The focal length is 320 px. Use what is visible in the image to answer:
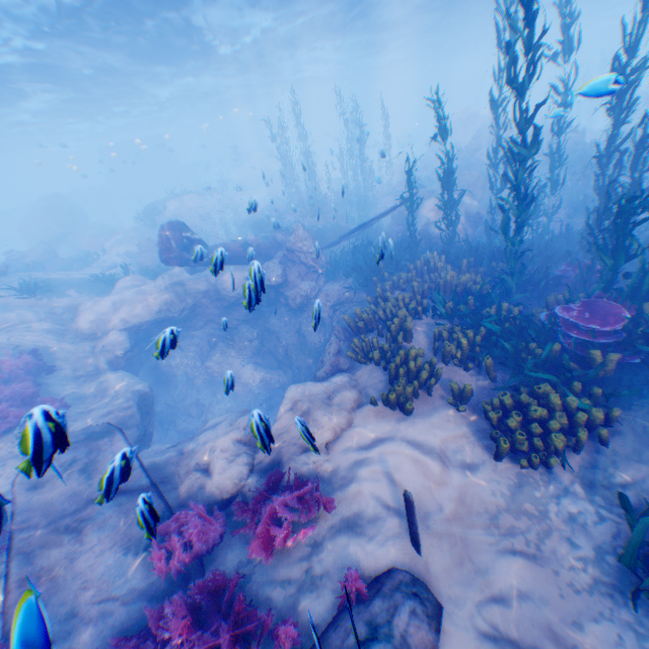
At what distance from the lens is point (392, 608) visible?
3.82 m

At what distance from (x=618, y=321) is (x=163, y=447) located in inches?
402

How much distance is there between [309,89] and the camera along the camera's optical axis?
164ft

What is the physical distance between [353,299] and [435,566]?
8945 mm

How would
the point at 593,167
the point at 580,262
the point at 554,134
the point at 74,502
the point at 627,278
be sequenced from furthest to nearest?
the point at 593,167 → the point at 554,134 → the point at 580,262 → the point at 627,278 → the point at 74,502

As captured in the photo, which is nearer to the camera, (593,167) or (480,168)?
(593,167)

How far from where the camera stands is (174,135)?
230 feet

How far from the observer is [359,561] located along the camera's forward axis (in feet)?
14.8

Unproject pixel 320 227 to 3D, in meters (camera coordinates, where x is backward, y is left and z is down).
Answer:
(-17.94, 0.20, -5.35)

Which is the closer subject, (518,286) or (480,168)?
(518,286)

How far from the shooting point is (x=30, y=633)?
2.03 metres

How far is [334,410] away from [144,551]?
3813 mm

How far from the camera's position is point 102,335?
13750 mm

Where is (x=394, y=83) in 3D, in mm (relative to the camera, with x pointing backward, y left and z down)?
(-63844, -13866, -47384)

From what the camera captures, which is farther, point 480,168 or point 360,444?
point 480,168

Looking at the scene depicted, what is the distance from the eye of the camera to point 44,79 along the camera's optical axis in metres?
23.0

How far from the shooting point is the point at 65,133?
43.2 metres

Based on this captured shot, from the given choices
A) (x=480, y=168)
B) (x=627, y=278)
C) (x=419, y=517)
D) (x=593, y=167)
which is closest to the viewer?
(x=419, y=517)

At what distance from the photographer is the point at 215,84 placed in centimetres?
3475

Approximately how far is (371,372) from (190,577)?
474 centimetres

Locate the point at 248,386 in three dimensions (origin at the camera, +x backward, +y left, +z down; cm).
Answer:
(-1570, 365, 302)

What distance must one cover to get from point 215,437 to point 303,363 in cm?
728

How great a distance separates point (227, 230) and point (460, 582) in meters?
25.2
